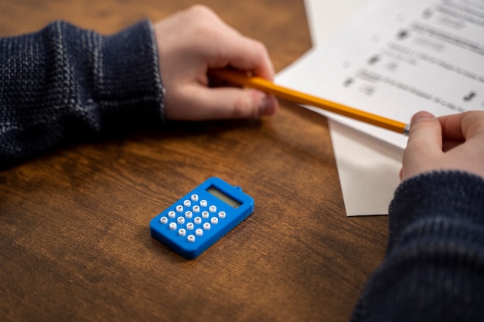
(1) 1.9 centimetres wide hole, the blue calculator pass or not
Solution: no
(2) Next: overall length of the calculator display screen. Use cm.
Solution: roughly 2.1 centimetres
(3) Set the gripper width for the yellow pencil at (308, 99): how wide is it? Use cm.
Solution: roughly 0.6 centimetres
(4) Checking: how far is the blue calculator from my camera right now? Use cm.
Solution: roughly 47.2 centimetres
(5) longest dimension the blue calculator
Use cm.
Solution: roughly 5.7 centimetres
